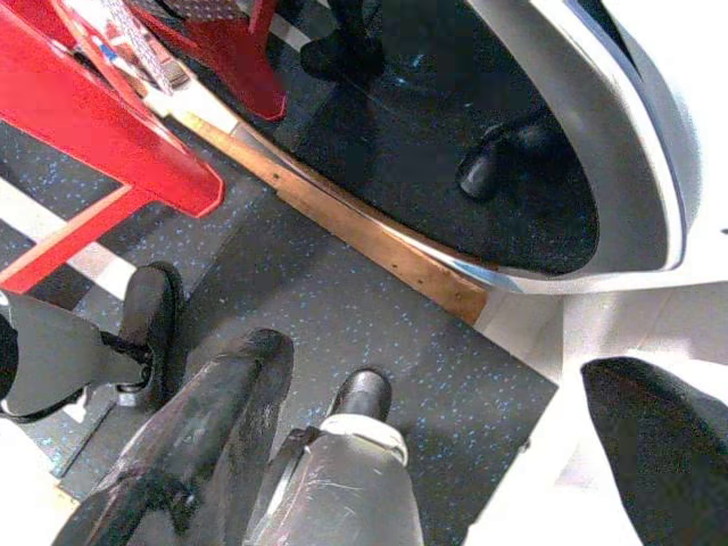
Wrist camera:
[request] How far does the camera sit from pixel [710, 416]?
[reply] 6.7 cm.
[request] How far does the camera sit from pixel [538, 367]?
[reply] 63.7 cm.
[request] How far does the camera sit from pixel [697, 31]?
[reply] 14.3 cm.
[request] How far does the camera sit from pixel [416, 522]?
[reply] 18.9 cm.
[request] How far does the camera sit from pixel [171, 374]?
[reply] 61.2 cm.
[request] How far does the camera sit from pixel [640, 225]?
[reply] 20.8 cm.
